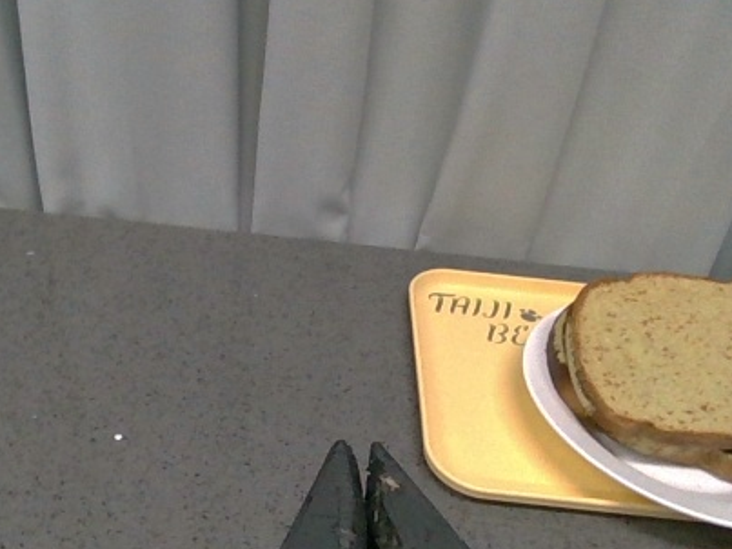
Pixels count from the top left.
### At what distance from the camera does the surface at <44, 304> appear? Give it in centimeters.
I'd say 51.0cm.

### What depth would a depth sensor at the camera report for the surface at <162, 268>? Give it in centimeters.
57.0cm from the camera.

### How distant is the surface at <175, 99> from the surface at <89, 371>? Give it in centimeters.
I get 22.8cm.

### How far away does the surface at <89, 371> sit from the point where this was shot? Give it in centimeters.
The depth is 45.7cm.

